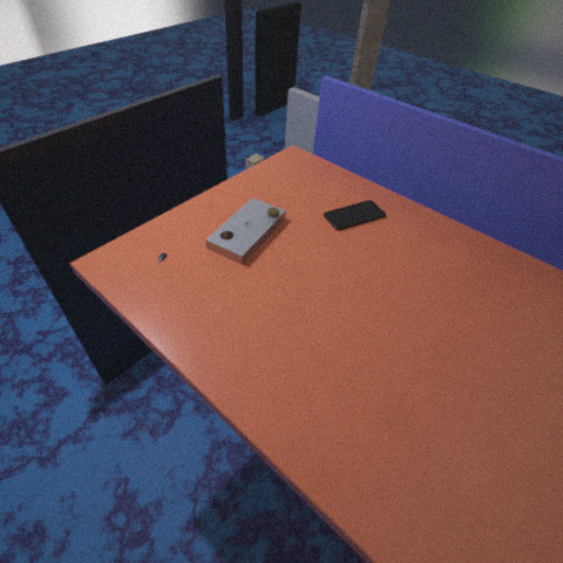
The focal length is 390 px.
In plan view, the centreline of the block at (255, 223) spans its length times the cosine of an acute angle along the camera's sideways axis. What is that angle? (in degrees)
Around 60°
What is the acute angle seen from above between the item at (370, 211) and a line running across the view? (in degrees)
Around 26°
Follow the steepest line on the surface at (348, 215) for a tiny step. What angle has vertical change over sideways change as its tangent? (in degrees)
Around 0°
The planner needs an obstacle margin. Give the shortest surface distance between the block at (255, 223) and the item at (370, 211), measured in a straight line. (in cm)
Around 9.3 cm
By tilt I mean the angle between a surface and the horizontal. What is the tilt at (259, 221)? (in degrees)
Around 0°
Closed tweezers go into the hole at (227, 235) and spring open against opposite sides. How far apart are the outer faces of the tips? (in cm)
Around 3.0 cm
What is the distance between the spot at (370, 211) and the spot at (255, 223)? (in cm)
Around 28.7 cm
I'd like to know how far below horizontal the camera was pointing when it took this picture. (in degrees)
Around 47°
